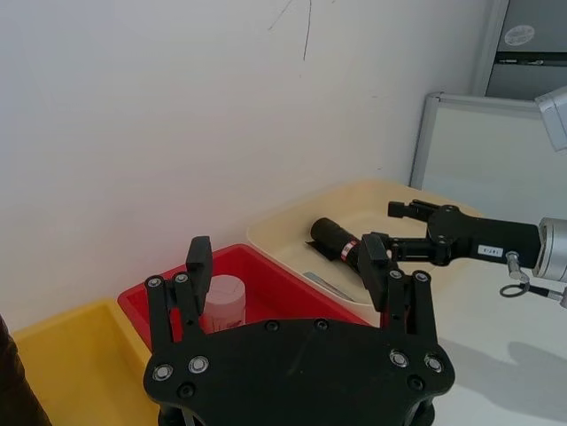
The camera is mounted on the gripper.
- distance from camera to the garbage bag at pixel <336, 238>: 628 mm
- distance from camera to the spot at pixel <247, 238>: 564 mm
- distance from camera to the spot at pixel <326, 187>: 720 mm
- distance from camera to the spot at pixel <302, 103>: 592 mm
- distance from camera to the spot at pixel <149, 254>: 476 mm
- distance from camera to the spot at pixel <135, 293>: 436 mm
